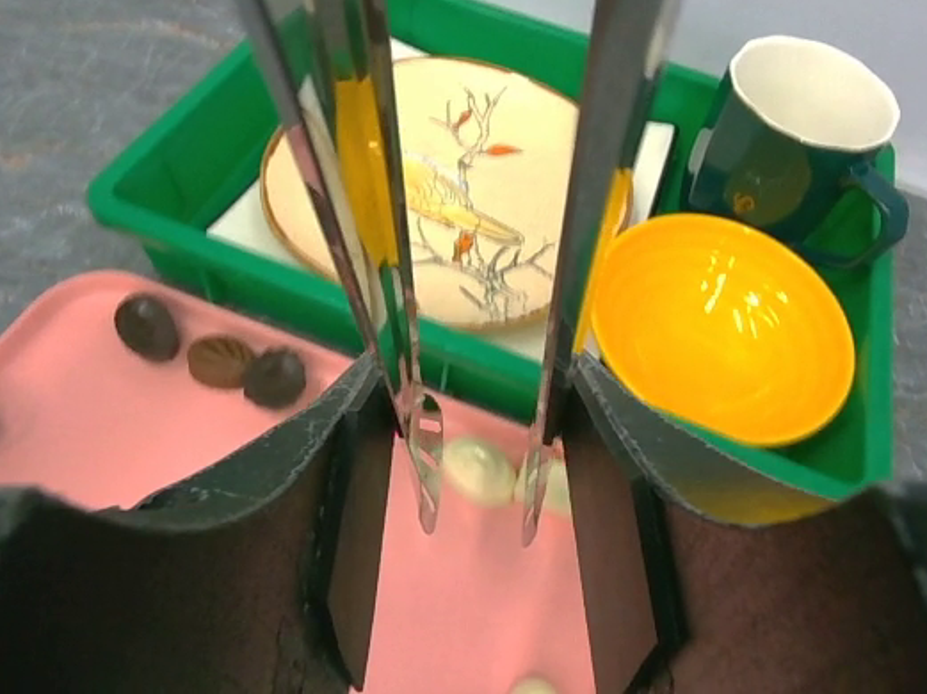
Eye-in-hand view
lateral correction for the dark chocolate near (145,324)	left
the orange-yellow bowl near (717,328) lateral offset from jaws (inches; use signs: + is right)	4.6
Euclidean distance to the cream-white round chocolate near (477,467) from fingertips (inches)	6.7
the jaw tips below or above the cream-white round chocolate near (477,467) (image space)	above
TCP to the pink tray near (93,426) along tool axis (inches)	2.7
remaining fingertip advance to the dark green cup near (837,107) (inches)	8.2
